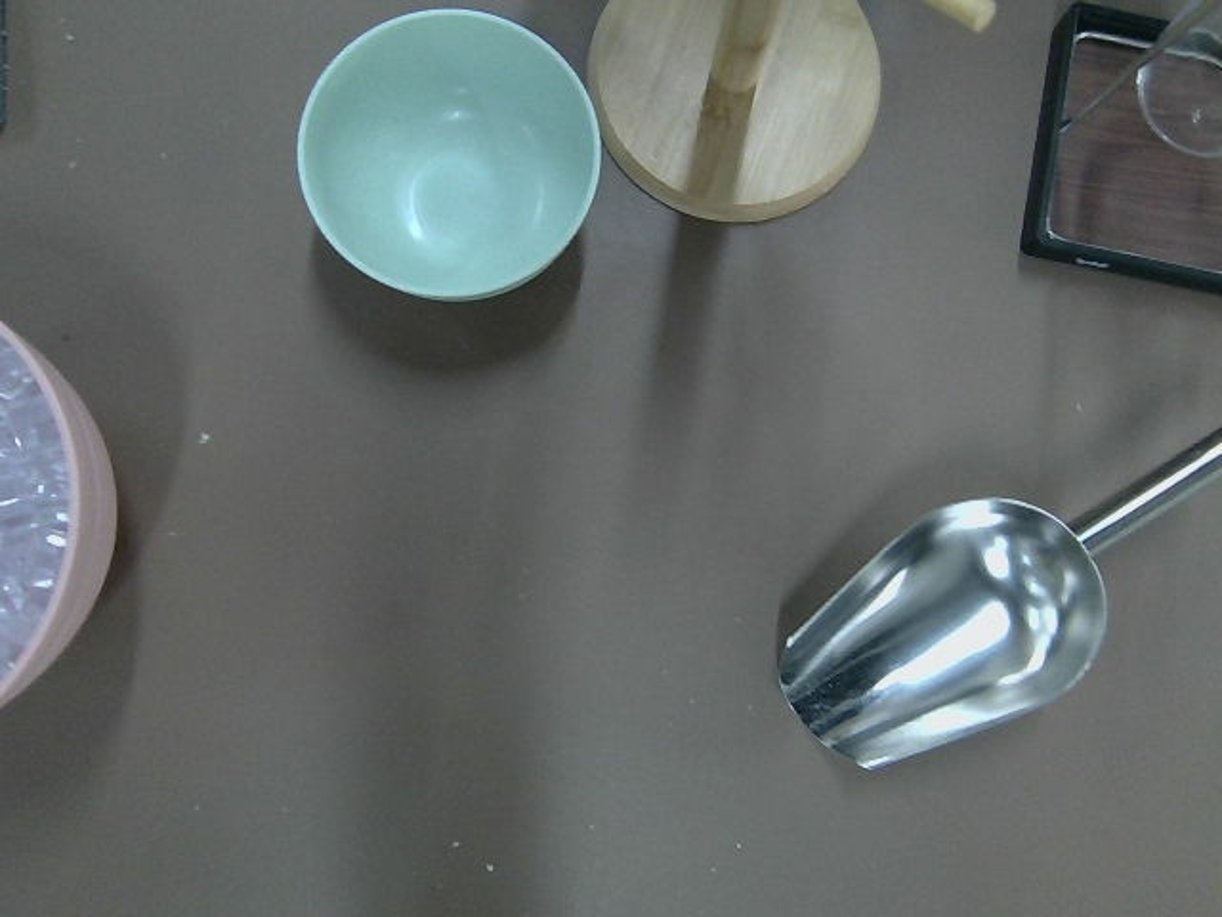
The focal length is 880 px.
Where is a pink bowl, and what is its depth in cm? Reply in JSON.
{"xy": [90, 478], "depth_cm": 35.1}
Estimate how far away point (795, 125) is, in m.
0.449
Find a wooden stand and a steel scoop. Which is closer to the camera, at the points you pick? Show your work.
Wooden stand: at (736, 106), depth ≈ 44.8 cm
Steel scoop: at (974, 621), depth ≈ 40.6 cm
Comparison: 40.6 < 44.8
Closer: steel scoop
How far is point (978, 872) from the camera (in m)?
0.422
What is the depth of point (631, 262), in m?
0.450
